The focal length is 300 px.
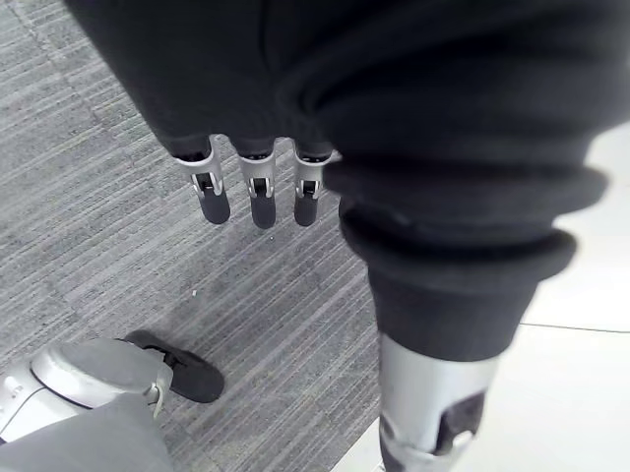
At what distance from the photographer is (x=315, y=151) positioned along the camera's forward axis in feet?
0.450

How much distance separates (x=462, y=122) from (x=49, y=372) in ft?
0.961

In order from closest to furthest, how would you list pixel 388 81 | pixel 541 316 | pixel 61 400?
1. pixel 388 81
2. pixel 61 400
3. pixel 541 316

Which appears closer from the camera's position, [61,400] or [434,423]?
[434,423]

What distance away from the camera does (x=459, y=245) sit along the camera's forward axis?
5.7 centimetres

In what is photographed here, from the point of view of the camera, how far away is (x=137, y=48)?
0.202 ft

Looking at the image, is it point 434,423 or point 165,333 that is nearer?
point 434,423

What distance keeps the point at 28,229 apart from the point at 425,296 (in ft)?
2.019

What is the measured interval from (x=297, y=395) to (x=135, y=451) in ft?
1.345

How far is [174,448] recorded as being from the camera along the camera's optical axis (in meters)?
0.499

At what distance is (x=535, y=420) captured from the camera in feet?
1.470

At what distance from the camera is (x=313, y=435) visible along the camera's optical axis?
1.888 ft

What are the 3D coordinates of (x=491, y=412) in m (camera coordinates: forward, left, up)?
(0.501, -0.281, -0.282)

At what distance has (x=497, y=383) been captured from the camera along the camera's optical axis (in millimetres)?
539

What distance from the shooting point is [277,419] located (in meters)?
0.554

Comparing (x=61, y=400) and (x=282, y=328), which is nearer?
(x=61, y=400)

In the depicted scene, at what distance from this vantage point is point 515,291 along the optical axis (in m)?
0.060

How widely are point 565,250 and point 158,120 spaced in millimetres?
109

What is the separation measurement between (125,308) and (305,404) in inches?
14.31

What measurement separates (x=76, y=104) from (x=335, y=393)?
0.682 metres

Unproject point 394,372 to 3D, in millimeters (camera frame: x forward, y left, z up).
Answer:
(70, -17, -30)

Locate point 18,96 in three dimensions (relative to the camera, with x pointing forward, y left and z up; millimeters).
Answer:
(457, 478, 231)

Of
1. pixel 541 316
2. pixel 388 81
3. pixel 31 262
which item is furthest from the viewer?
pixel 541 316
